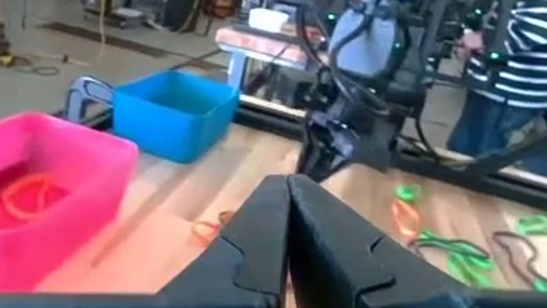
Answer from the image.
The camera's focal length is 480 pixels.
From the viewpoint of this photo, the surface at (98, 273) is 0.373m away.
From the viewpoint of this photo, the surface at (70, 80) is 3.479m away.
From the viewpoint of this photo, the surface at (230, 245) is 0.072m away.
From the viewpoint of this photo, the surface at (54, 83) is 3.334m away.
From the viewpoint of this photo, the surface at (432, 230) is 0.586m away.
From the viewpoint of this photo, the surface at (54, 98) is 3.095m away.
